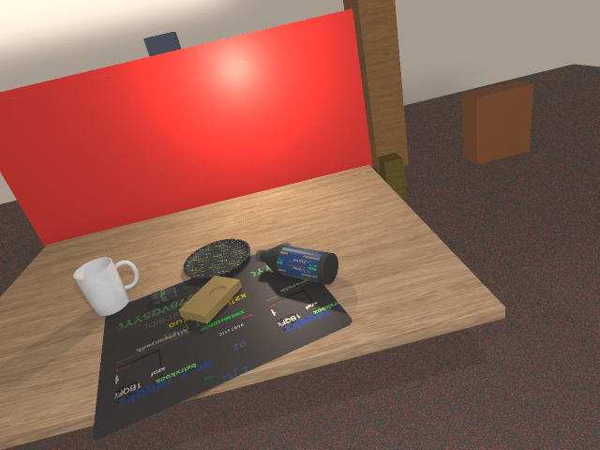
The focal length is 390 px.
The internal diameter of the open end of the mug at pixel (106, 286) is 8.0 cm.
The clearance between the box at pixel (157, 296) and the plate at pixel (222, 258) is 4.6 cm.
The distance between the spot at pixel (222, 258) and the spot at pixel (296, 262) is 27.5 cm.
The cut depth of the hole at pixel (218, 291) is 0.4 cm.
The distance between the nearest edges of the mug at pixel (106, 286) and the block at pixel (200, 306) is 18.0 cm.
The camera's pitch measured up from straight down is 63°.
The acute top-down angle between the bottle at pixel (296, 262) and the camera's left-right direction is 33°.
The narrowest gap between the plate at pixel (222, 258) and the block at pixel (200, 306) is 0.8 cm.
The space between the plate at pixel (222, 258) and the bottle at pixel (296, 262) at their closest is 5.2 cm.
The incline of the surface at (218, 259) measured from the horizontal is 0°.
